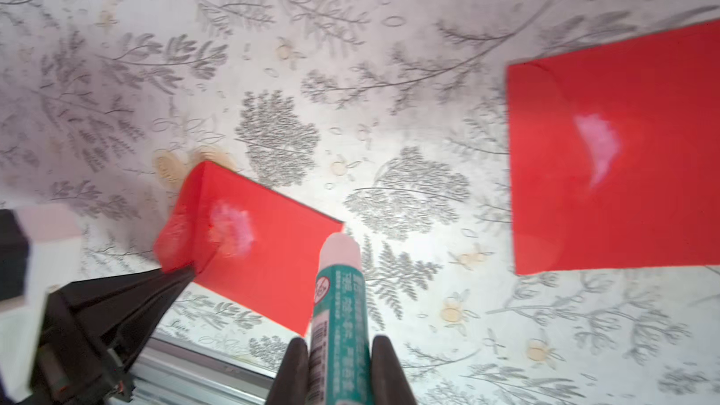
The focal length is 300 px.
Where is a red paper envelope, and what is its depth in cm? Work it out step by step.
Location: (640, 119)
Edges: (636, 38), (647, 266)
Apparent size = sqrt((647 - 636)^2 + (266 - 38)^2) = 228 px
Physical size ≈ 10.5 cm
Depth = focal length * physical size / apparent size = 300 * 10.5 / 228 = 13.8 cm
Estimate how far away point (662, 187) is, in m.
0.14
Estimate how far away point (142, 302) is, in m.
0.20
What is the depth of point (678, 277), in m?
0.15
